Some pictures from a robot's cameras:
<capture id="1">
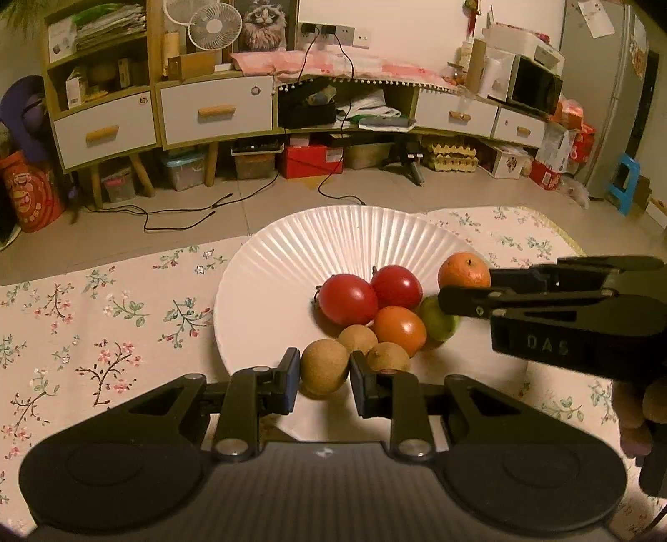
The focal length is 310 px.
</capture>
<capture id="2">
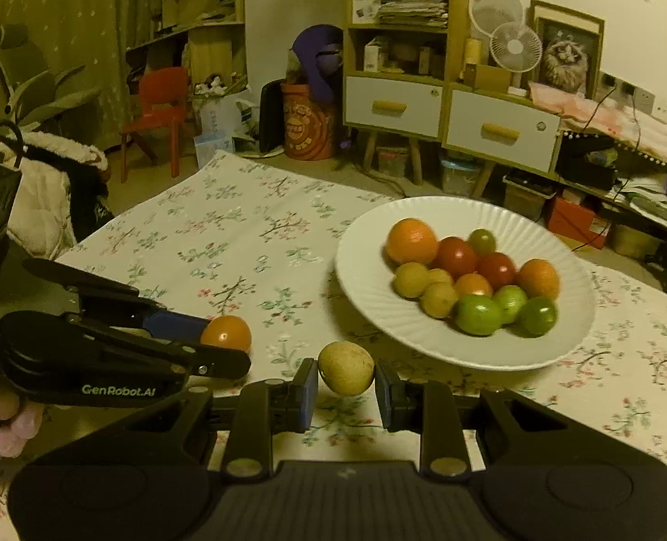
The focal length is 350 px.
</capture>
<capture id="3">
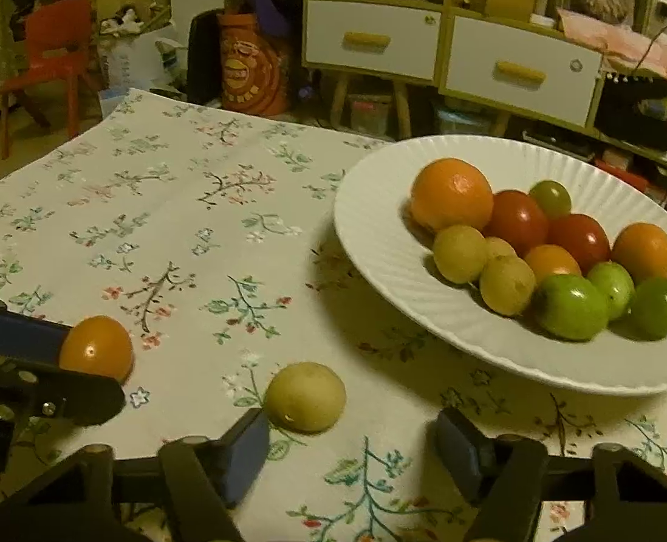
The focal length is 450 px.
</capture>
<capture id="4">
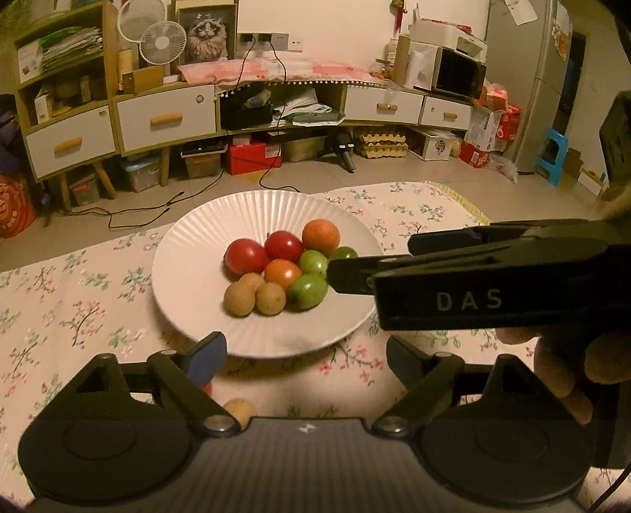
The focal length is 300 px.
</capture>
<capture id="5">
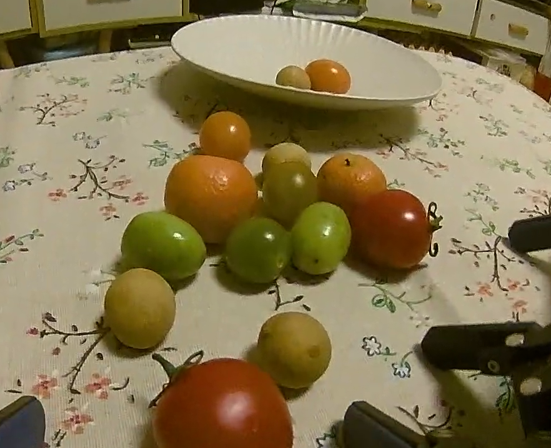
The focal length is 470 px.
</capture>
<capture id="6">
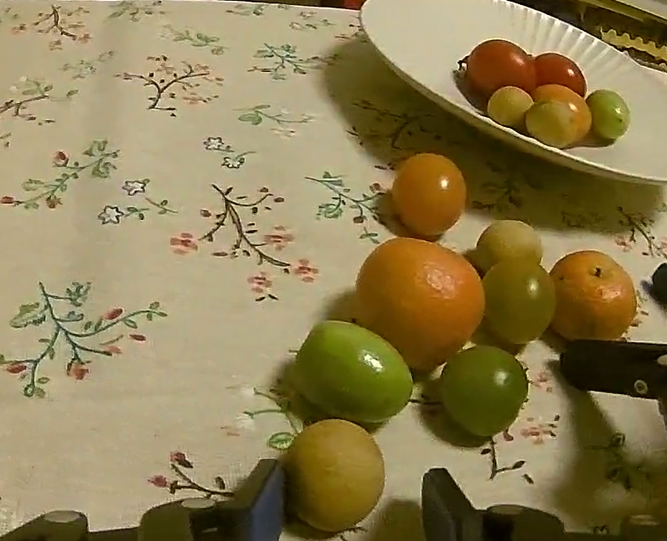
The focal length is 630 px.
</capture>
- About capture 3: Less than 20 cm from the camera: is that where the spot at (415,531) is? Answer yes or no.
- Yes.
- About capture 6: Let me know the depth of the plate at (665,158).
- The plate at (665,158) sits about 30.0 cm away.
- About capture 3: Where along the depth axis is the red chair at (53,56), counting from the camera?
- Depth: 128.6 cm.
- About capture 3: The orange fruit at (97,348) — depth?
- 15.5 cm from the camera.
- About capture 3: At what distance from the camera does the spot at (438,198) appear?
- That's 20.2 cm.
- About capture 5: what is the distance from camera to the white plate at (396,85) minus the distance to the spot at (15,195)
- Estimated 13.9 cm.
